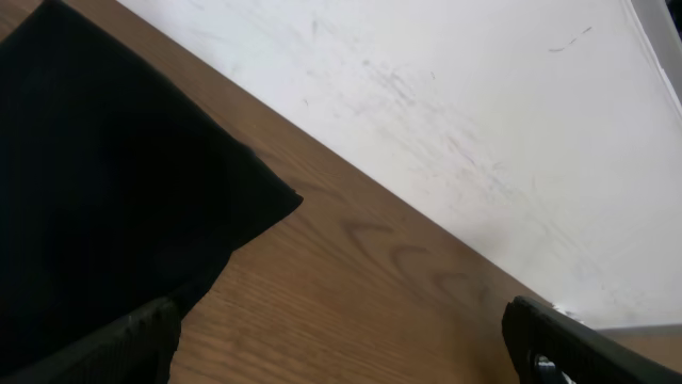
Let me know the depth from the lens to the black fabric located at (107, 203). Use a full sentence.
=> The z-distance from the camera to the black fabric located at (107, 203) is 9.1 in.
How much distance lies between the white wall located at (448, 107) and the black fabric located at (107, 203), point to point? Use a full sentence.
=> Taking depth into account, the white wall located at (448, 107) and the black fabric located at (107, 203) are 14.3 in apart.
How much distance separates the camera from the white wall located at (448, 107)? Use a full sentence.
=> The white wall located at (448, 107) is at a depth of 16.7 in.
